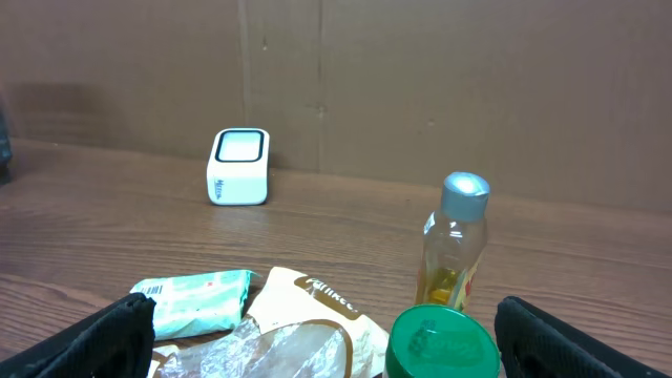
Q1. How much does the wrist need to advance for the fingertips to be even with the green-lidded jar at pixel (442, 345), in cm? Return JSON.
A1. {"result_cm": 7.6}

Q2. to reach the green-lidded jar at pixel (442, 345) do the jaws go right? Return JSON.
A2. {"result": true}

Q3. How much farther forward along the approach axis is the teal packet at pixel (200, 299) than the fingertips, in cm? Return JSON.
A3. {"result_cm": 16.8}

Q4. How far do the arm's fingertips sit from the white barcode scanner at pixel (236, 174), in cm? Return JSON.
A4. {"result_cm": 43.7}

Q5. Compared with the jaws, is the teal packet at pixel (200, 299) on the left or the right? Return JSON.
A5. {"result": "left"}

